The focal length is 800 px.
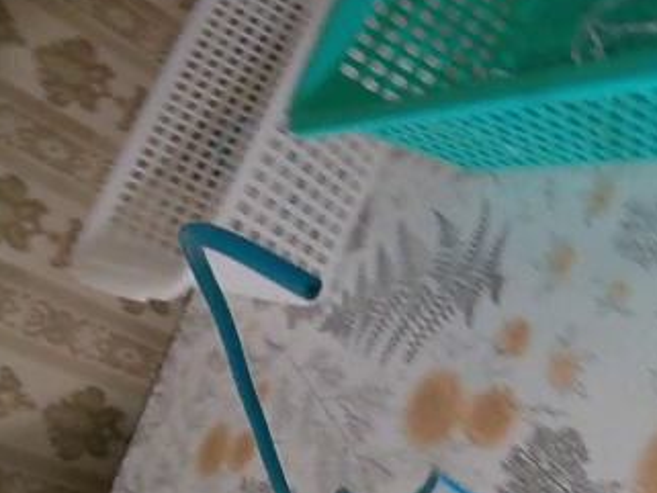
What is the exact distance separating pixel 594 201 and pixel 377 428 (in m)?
0.164

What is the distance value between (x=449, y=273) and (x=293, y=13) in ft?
1.243

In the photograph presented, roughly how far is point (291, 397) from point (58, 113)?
38.2cm

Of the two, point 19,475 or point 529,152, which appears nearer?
point 529,152

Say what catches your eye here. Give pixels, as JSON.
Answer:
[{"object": "blue cable", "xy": [260, 430]}]

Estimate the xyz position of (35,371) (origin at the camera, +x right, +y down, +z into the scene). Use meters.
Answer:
(-0.251, 0.109, 0.712)

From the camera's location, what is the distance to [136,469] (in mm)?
642

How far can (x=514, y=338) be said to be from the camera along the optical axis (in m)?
0.372

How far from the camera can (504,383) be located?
0.364m

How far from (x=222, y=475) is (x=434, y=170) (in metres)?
0.244

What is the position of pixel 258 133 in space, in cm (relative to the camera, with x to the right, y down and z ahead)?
(-3.8, -6.2, 45.6)

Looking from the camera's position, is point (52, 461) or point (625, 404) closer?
point (625, 404)

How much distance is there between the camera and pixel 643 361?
30.8 centimetres

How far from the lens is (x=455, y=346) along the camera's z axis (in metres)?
0.404

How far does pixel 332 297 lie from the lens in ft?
1.711

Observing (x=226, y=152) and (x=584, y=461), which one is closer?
(x=584, y=461)

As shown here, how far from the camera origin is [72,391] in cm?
72.6

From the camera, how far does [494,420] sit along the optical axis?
35.9 centimetres
